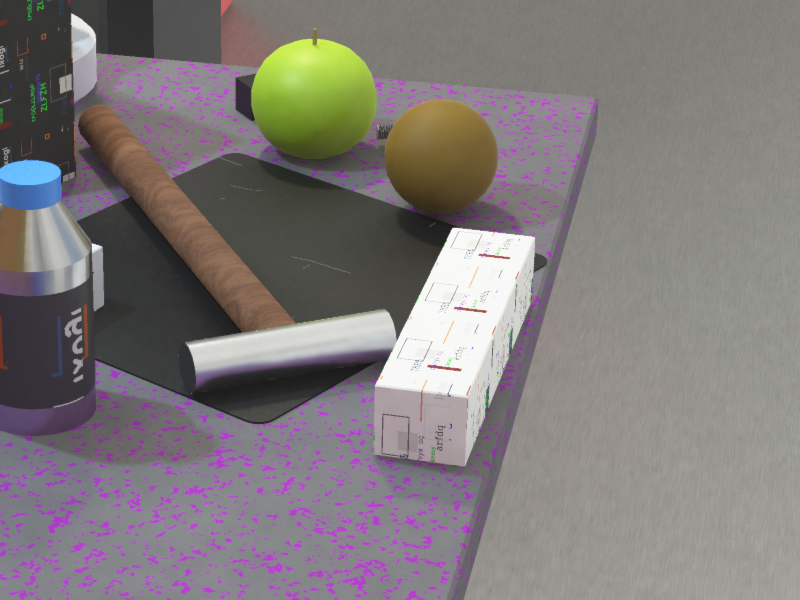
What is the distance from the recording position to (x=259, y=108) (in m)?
1.609

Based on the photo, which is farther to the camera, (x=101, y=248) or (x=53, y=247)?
(x=101, y=248)

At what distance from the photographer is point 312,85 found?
5.216 ft

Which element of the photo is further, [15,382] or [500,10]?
[500,10]

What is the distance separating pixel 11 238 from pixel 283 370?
16.5 centimetres

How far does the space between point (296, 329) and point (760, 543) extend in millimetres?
1473

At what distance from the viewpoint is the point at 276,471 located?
128.8 centimetres

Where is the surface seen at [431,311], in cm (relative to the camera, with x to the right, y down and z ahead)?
(1.6, 0.6, 135.8)

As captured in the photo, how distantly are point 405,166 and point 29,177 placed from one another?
0.311 m

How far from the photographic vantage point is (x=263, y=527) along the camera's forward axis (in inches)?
48.86

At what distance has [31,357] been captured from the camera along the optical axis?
129.4 cm

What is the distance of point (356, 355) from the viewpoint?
4.507 feet

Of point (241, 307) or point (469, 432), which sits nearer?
point (469, 432)

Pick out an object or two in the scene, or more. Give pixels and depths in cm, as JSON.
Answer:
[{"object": "box", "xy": [454, 348], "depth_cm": 132.2}, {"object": "hammer", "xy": [231, 283], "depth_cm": 141.8}]

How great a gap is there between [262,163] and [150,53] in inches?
71.22

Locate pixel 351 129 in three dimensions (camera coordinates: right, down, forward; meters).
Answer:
(-0.029, -0.103, 1.605)

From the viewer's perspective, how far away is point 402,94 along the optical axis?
1.734 meters

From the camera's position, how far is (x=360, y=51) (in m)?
4.003
